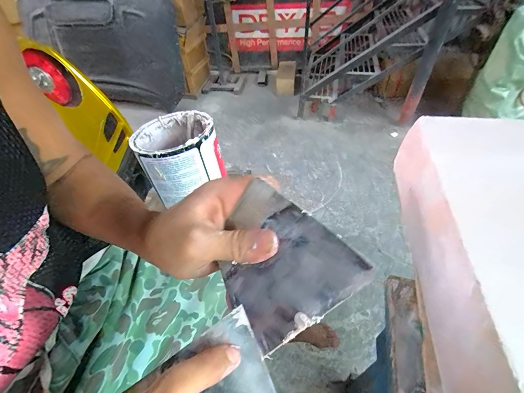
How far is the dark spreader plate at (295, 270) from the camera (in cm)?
18.6
